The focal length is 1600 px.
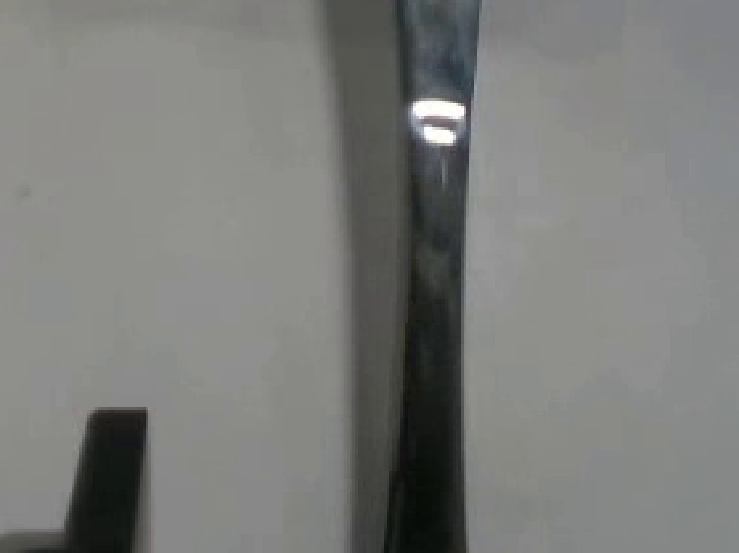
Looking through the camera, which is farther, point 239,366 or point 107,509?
point 239,366

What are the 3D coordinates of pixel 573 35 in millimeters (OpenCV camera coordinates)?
(34, -41, 276)

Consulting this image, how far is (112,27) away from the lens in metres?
0.254

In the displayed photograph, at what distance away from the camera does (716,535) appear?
26.4 centimetres

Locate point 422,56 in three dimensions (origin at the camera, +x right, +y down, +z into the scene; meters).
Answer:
(0.008, -0.035, 0.256)

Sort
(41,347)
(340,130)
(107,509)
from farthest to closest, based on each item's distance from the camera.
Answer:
(340,130)
(41,347)
(107,509)

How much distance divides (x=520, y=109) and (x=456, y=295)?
0.125 ft

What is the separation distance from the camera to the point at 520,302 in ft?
0.859

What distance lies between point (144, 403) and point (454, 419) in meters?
0.047

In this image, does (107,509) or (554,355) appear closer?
(107,509)

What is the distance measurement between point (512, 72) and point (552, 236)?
29 millimetres

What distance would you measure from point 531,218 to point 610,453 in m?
0.039

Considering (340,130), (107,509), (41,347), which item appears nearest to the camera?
(107,509)

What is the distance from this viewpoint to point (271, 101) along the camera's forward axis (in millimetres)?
258

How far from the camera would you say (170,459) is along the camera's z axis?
0.240 metres

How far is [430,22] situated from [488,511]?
78 millimetres

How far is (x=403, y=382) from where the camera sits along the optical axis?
9.71 inches

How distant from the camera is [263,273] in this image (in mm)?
250

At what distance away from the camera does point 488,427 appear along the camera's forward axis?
0.256 metres

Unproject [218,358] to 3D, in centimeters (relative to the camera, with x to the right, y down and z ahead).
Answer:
(-2.3, 1.3, 24.5)

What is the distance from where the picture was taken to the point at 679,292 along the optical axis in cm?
27.1

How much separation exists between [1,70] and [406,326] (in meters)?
0.075

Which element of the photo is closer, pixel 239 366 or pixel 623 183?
pixel 239 366
